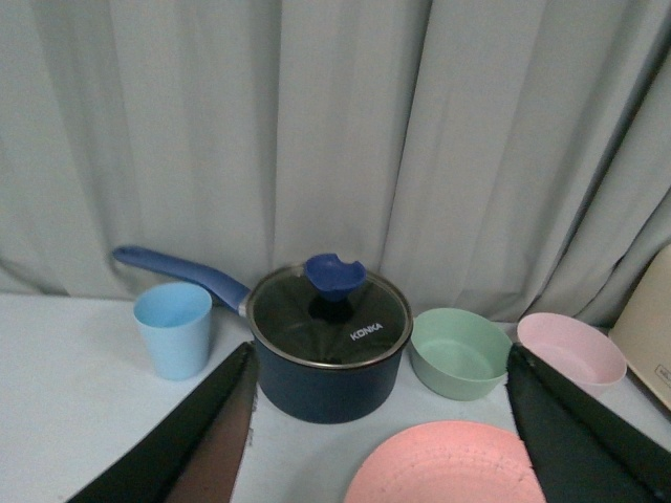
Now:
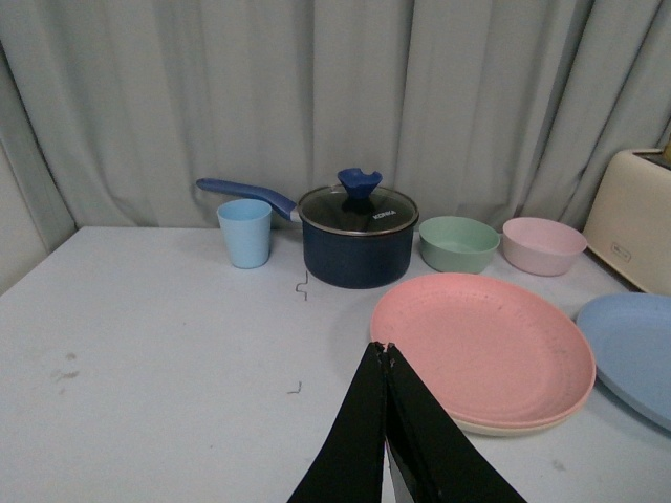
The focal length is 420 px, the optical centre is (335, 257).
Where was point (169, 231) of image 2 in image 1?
[80, 304]
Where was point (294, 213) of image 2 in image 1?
[243, 307]
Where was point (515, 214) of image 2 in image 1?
[530, 305]
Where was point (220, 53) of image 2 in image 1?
[141, 87]
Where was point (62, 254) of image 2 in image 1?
out of view
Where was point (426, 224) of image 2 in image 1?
[419, 321]
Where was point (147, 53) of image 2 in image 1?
[28, 78]
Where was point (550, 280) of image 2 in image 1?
hidden
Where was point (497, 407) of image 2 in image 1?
out of view
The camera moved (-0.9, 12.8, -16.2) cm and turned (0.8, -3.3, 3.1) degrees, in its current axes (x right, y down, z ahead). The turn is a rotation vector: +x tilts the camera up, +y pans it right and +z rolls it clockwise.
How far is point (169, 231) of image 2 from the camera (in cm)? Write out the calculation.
Match in image 1: (80, 304)
Lens distortion: small
With the camera's turn undone = (80, 304) rotated by (-0.8, 3.3, -3.1) degrees = (115, 321)
Disparity in y = 321 - 231 = 90 px
Pixels from centre = 321 - 257 = 64 px
Depth = (focal length * move down - pixels from centre * move ahead) / disparity = (420 * 12.8 - 64 * (-16.2)) / 90 = (5376 - (-1036.8)) / 90 = 6412.8 / 90 = 71.3 cm
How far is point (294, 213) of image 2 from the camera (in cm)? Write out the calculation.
Match in image 1: (243, 307)
Lens distortion: small
With the camera's turn undone = (243, 307) rotated by (-0.8, 3.3, -3.1) degrees = (271, 317)
Disparity in y = 317 - 213 = 104 px
Pixels from centre = 317 - 257 = 60 px
Depth = (focal length * move down - pixels from centre * move ahead) / disparity = (420 * 12.8 - 60 * (-16.2)) / 104 = (5376 - (-972)) / 104 = 6348 / 104 = 61.0 cm
